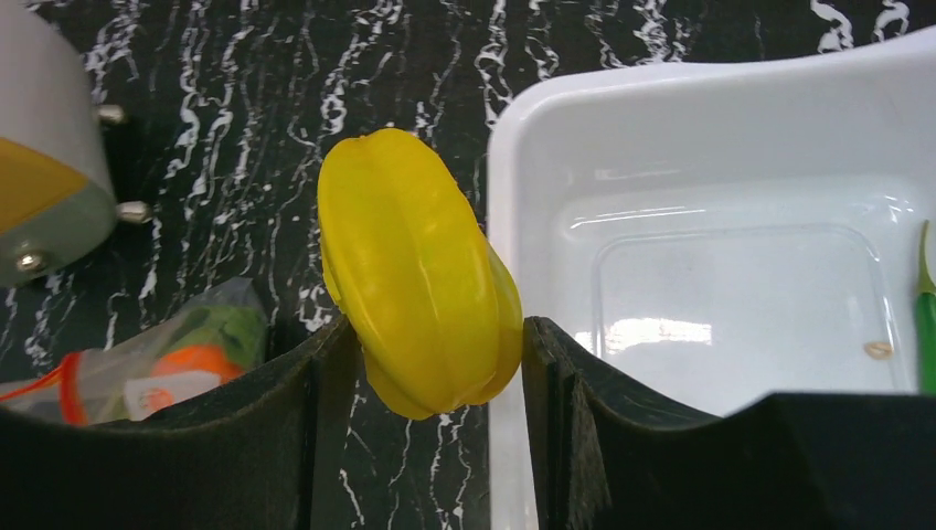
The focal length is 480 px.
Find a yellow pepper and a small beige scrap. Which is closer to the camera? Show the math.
Yellow pepper: at (421, 287), depth: about 12.2 cm
Small beige scrap: at (879, 350), depth: about 32.4 cm
Comparison: 12.2 < 32.4
Answer: yellow pepper
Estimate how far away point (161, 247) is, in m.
0.479
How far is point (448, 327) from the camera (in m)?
0.121
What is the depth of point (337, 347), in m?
0.118
